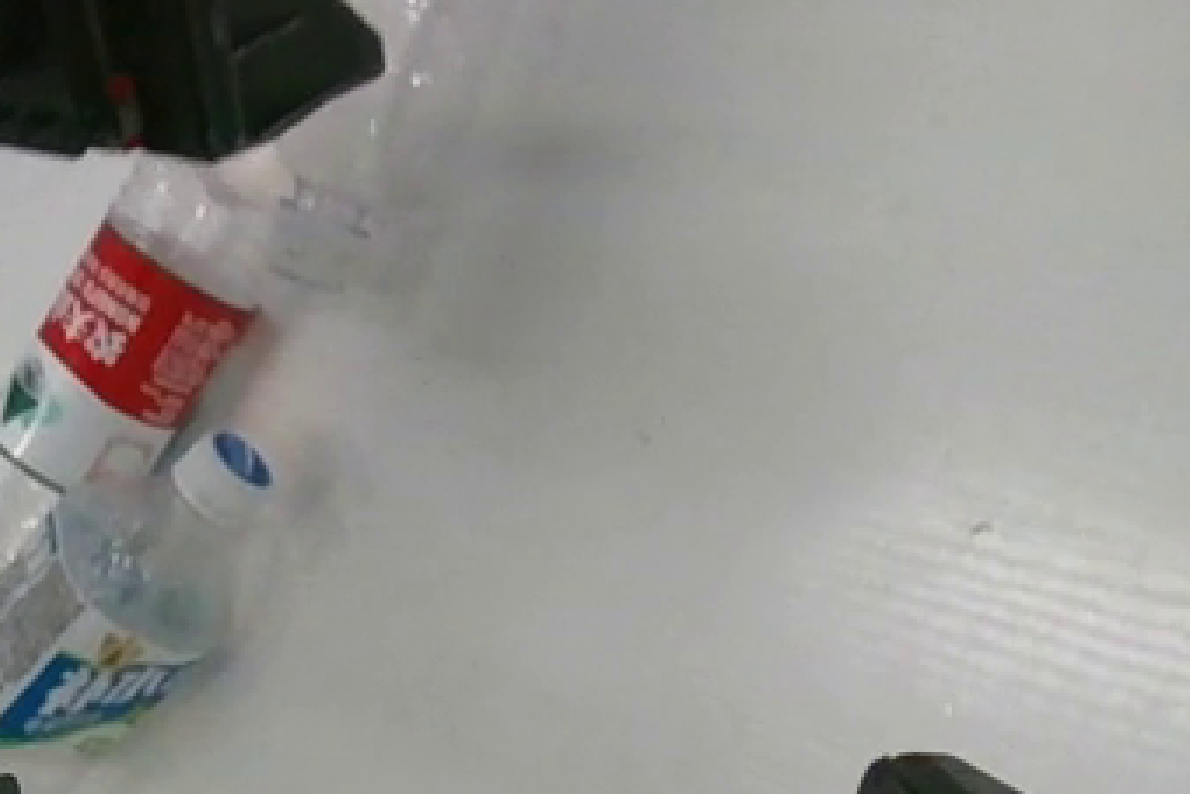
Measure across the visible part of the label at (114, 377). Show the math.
Physical size ≈ 8.7 cm
Edges: (50, 484), (175, 278)
Size in the image = √((175 - 50)² + (484 - 278)²) = 241 px
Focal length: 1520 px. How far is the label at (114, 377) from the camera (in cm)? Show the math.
Depth = focal length × physical size / size in the image = 1520 × 8.7 / 241 = 54.9 cm
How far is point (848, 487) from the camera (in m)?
0.410
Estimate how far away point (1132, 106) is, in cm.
38.4
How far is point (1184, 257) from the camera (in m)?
0.369
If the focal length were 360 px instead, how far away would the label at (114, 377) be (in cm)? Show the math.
Depth = focal length × physical size / size in the image = 360 × 8.7 / 241 = 13.0 cm
